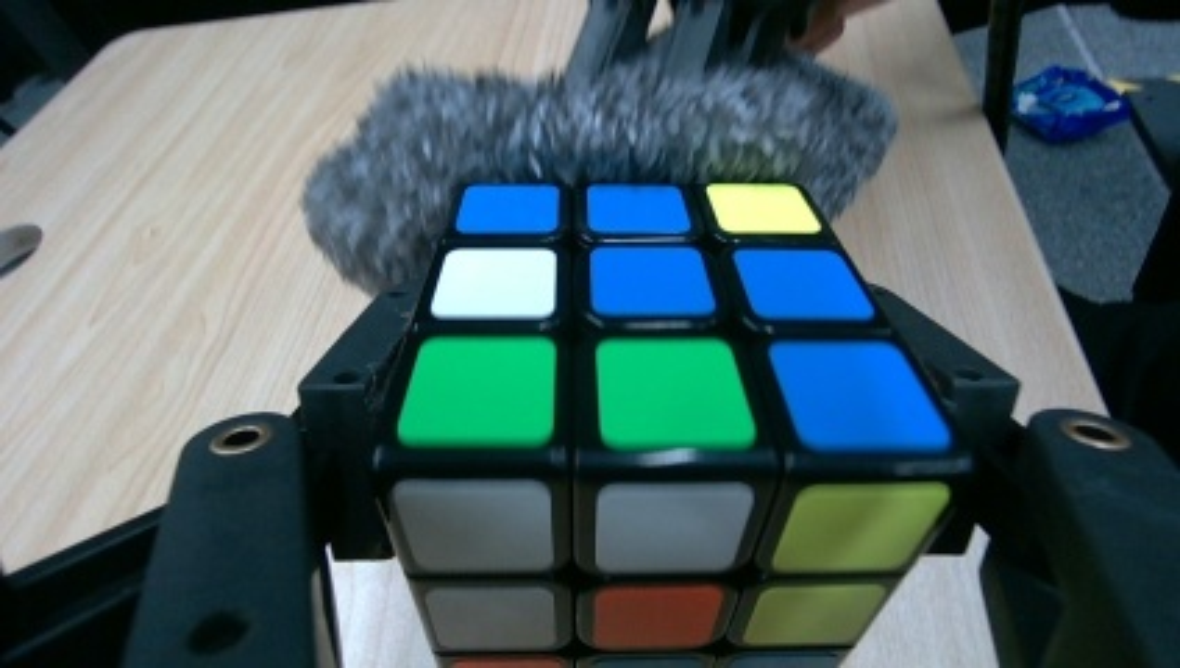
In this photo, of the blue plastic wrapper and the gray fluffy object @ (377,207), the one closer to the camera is the gray fluffy object.
